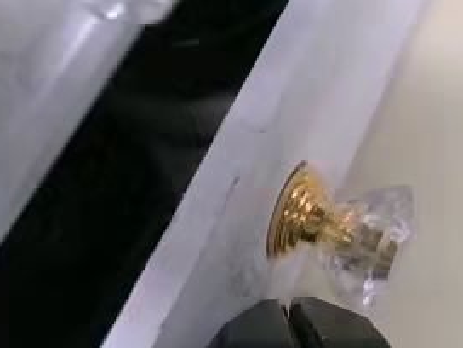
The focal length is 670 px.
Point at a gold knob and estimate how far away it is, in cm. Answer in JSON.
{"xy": [360, 234], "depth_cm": 9.2}
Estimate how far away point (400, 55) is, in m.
0.131
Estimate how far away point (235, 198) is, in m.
0.076
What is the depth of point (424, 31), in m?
0.134
